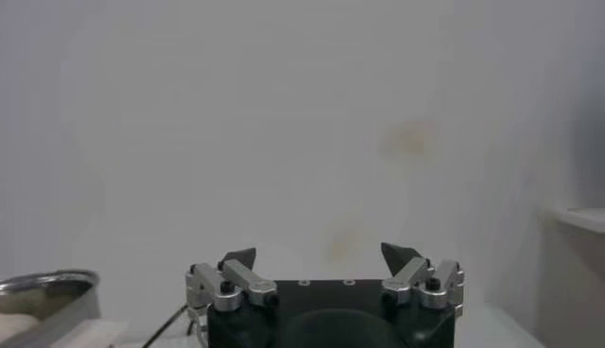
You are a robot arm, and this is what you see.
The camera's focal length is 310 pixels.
Question: Q: distance between the point at x=552, y=64 and the point at x=348, y=134? Give it in cm. Return JSON.
Answer: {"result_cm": 38.1}

Question: How far away from the viewer does the point at x=334, y=30 sit? Give it in cm. Return JSON.
Answer: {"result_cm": 55.7}

Question: Is the point at x=348, y=134 nearer than 40 centimeters to the camera or not? Return JSON.
Answer: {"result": false}

Question: What's the depth of the point at x=102, y=213 in this frame? Give it in cm. Return JSON.
Answer: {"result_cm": 61.9}

